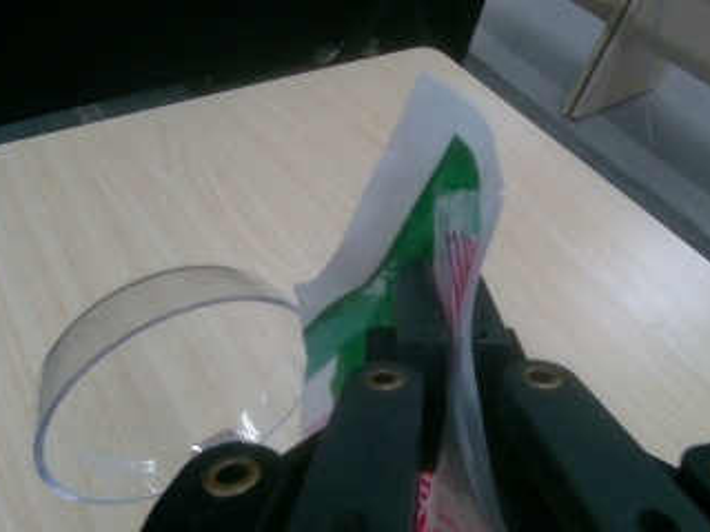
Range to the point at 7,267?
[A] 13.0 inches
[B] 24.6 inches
[A] 13.0 inches
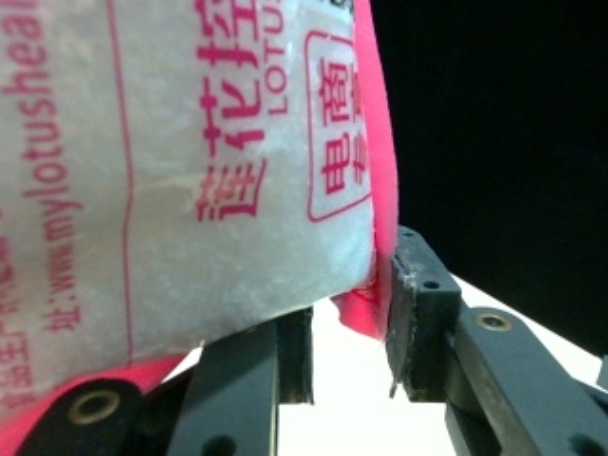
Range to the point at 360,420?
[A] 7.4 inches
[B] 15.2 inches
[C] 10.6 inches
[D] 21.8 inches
[A] 7.4 inches
